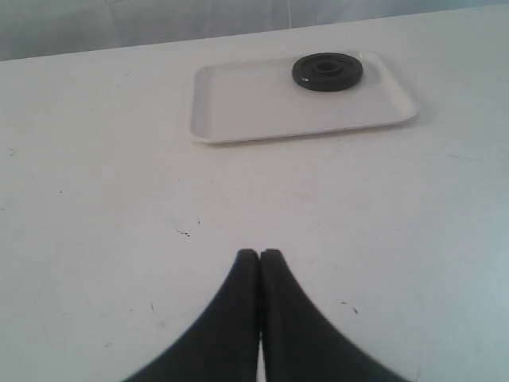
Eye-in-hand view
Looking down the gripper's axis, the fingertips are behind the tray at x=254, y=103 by 38.4 centimetres.
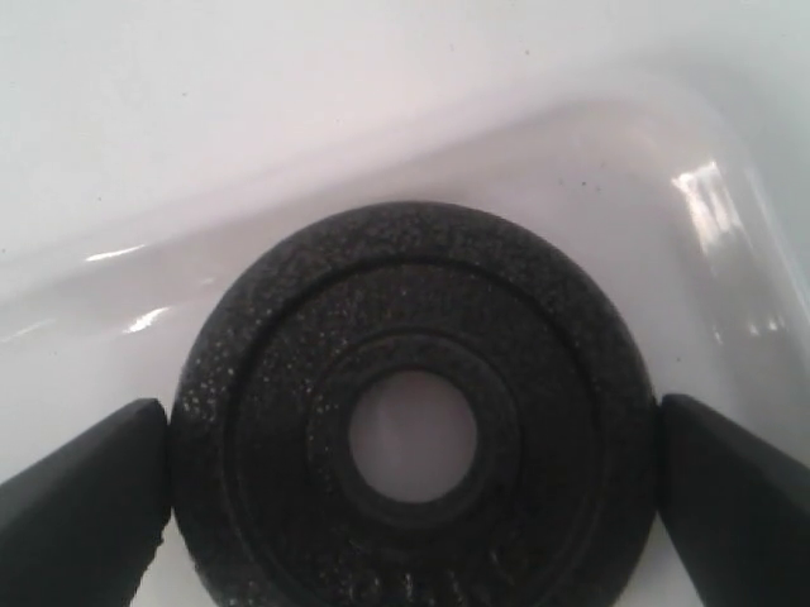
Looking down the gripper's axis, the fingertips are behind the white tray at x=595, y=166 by 3.9 centimetres.
